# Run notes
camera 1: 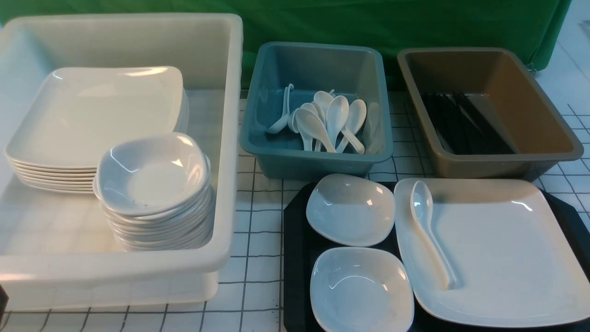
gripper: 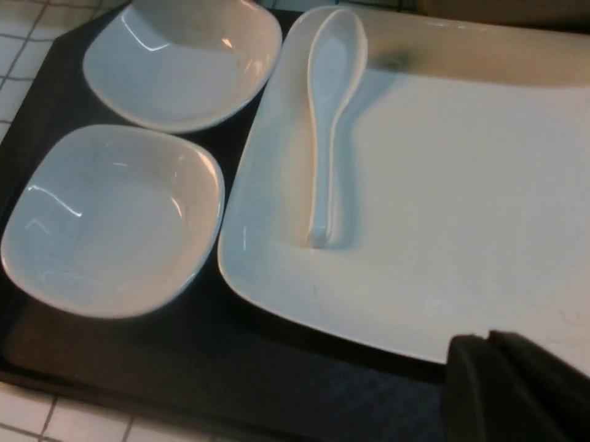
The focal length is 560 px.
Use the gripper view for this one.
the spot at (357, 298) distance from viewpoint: 33.0 cm.
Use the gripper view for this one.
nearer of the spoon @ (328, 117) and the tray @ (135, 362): The tray.
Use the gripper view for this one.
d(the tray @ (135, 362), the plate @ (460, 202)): 22.1 cm.
